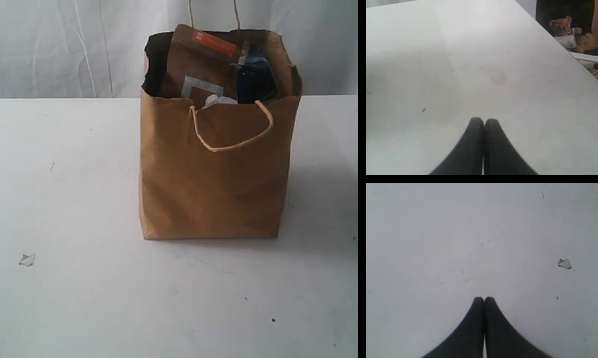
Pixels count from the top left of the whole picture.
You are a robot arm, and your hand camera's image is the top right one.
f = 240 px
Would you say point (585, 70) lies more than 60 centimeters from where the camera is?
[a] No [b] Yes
a

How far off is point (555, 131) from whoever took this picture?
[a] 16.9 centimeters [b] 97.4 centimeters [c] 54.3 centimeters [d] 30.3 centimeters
d

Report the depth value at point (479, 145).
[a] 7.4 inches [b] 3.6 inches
b

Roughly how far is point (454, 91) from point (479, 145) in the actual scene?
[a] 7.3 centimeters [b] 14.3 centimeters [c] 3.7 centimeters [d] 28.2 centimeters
d

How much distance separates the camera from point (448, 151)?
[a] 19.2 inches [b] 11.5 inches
b

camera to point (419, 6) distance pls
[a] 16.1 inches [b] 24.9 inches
b

